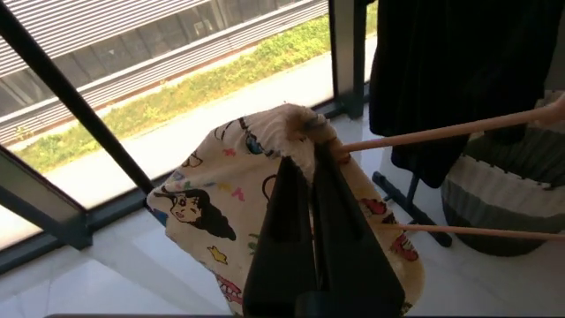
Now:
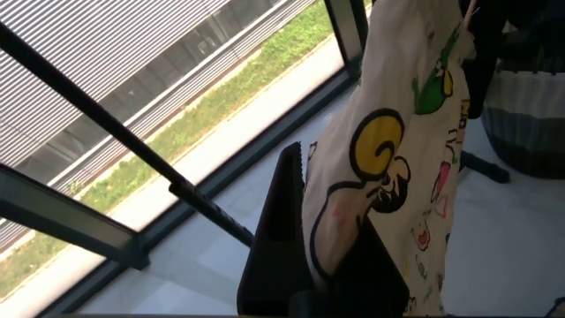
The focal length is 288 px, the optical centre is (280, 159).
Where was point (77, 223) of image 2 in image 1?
[23, 192]
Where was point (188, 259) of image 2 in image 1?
[134, 250]
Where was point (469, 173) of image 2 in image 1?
[419, 230]
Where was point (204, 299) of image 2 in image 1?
[141, 294]
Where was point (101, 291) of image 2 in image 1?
[29, 264]
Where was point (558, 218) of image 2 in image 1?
[480, 289]
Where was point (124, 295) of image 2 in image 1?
[55, 273]
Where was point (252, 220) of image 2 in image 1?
hidden
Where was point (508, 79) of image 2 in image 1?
[469, 164]
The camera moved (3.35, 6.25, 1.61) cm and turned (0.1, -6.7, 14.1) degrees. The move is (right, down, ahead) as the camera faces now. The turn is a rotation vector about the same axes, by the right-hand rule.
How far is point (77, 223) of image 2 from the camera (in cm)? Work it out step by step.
Same point in image 1: (23, 192)
Lens distortion: small
With the camera's turn undone = (23, 192) rotated by (-0.1, 6.7, -14.1) degrees = (92, 242)
Disparity in y = 242 - 223 = 19 px
Pixels from centre = 242 - 159 = 83 px
Depth = (focal length × move down - pixels from centre × move ahead) / disparity = (288 × 6.25 - 83 × 1.61) / 19 = (1800 - 133.63) / 19 = 1666.37 / 19 = 87.7 cm
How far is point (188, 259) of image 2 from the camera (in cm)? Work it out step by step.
Same point in image 1: (134, 250)
Lens distortion: small
With the camera's turn undone = (134, 250) rotated by (-0.1, 6.7, -14.1) degrees = (199, 274)
Disparity in y = 274 - 259 = 15 px
Pixels from centre = 274 - 159 = 115 px
Depth = (focal length × move down - pixels from centre × move ahead) / disparity = (288 × 6.25 - 115 × 1.61) / 15 = (1800 - 185.15) / 15 = 1614.85 / 15 = 107.7 cm
